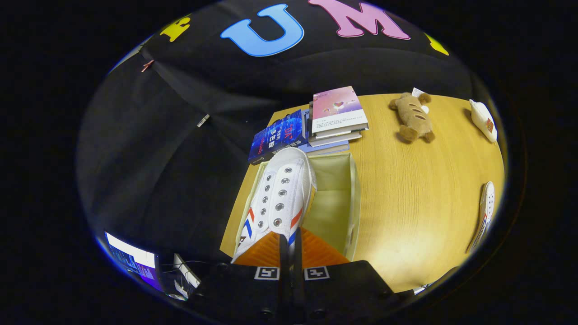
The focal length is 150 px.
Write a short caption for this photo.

A fisheye view of a gripper holding a striped white shoe above a cluttered wooden desk.

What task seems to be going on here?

The gripper seems to be moving a white shoe into or out of an open box.

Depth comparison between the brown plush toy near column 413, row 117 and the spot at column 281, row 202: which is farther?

brown plush toy near column 413, row 117

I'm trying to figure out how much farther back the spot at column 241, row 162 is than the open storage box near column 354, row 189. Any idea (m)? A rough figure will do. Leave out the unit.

0.85

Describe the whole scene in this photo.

A gripper with orange fingers holds a white shoe with red and blue stripes over a pale open box on a wooden desk. Books and a brown plush toy are also on the desk, with another white shoe near the right edge. Behind it is black fabric with large colourful letters on it.

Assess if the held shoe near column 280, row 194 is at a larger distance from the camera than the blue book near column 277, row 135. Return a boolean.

false

